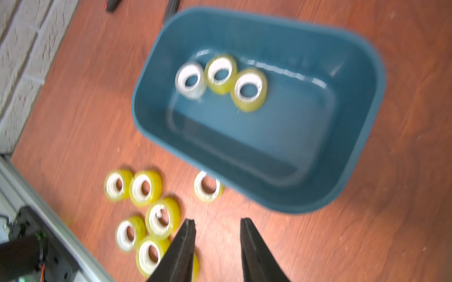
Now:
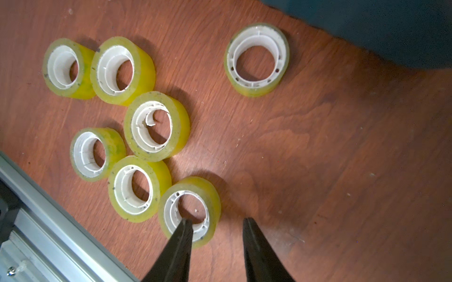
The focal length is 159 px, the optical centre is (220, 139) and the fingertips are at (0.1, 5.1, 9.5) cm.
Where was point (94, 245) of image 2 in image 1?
out of view
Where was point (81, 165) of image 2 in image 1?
[120, 242]
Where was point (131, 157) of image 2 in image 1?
[149, 237]
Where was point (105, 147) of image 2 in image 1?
[135, 231]
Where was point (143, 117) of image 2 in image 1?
[155, 213]
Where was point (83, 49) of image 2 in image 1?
[125, 174]
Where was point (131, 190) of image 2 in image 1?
[148, 257]
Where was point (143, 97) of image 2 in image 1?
[155, 203]
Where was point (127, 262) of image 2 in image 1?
out of view
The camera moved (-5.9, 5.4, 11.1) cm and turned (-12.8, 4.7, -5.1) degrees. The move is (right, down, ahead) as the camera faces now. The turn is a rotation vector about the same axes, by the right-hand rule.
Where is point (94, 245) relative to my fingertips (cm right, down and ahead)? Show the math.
In image 1: out of view, so can't triangulate
Estimated depth ≈ 15.6 cm
Right of the camera ≈ -12.4 cm
Down from the camera ≈ 9.8 cm
From the fingertips = (right, down, depth) - fingertips = (-12.4, 9.8, 15.6) - (0.1, 5.1, 9.5) = (-12.5, 4.7, 6.1) cm
Between the fingers? no
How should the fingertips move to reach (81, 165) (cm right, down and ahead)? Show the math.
In image 1: (120, 242)
Lens distortion: small, but non-square pixels can throw off triangulation
Estimated depth ≈ 13.7 cm
Right of the camera ≈ -12.1 cm
Down from the camera ≈ 2.1 cm
From the fingertips = (right, down, depth) - fingertips = (-12.1, 2.1, 13.7) - (0.1, 5.1, 9.5) = (-12.2, -3.0, 4.2) cm
Between the fingers? no
